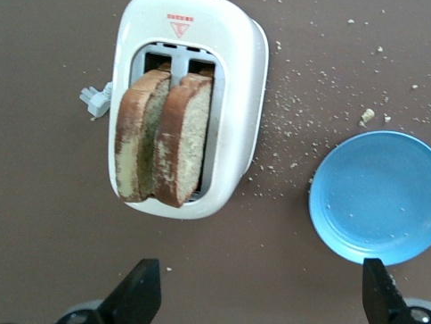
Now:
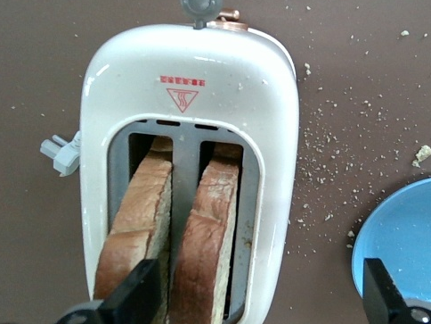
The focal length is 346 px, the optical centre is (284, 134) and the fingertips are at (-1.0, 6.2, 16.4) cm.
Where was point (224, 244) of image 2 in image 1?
[195, 101]
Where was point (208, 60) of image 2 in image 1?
[196, 5]
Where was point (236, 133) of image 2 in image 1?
[211, 53]
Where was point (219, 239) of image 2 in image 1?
[191, 92]
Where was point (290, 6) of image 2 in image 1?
out of view
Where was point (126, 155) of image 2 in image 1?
[142, 67]
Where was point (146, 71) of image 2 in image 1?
[159, 11]
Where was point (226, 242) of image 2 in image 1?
[197, 104]
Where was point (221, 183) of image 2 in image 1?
[197, 77]
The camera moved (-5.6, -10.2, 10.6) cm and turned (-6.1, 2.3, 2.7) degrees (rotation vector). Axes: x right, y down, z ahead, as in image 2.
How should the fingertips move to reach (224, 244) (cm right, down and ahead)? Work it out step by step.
Same point in image 1: (195, 101)
Lens distortion: small
Without the rotation = (195, 101) rotated by (6.1, -2.3, -2.7) degrees = (176, 67)
Shift in y = 67 − 244 = -177 px
Pixels from centre = 67 − 134 = -67 px
Depth = (focal length × move down − pixels from centre × move ahead) / shift = (346 × (-10.2) − (-67) × 10.6) / (-177) = (-3529.2 − (-710.2)) / (-177) = -2819 / (-177) = 15.9 cm
Right of the camera = (x − centre x) × depth / focal length = (224 − 284) × 15.9 / 346 = -2.8 cm
Down from the camera = (y − centre y) × depth / focal length = (244 − 134) × 15.9 / 346 = 5.1 cm
From the fingertips = (right, down, depth) − fingertips = (-2.8, 5.1, 15.9) − (-1.0, 6.2, 16.4) = (-1.8, -1.1, -0.5) cm
Is that point where the fingertips would close? maybe
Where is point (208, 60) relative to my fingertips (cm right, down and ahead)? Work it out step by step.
Same point in image 1: (196, 5)
Lens distortion: small
Without the rotation = (196, 5) rotated by (6.1, -2.3, -2.7) degrees = (169, -36)
Shift in y = -36 − 60 = -96 px
Pixels from centre = -36 − 134 = -170 px
Depth = (focal length × move down − pixels from centre × move ahead) / shift = (346 × (-10.2) − (-170) × 10.6) / (-96) = (-3529.2 − (-1802)) / (-96) = -1727.2 / (-96) = 18.0 cm
Right of the camera = (x − centre x) × depth / focal length = (208 − 284) × 18.0 / 346 = -4.0 cm
Down from the camera = (y − centre y) × depth / focal length = (60 − 134) × 18.0 / 346 = -3.8 cm
From the fingertips = (right, down, depth) − fingertips = (-4.0, -3.8, 18.0) − (-1.0, 6.2, 16.4) = (-3.0, -10.0, 1.6) cm
Is that point where the fingertips would close? no
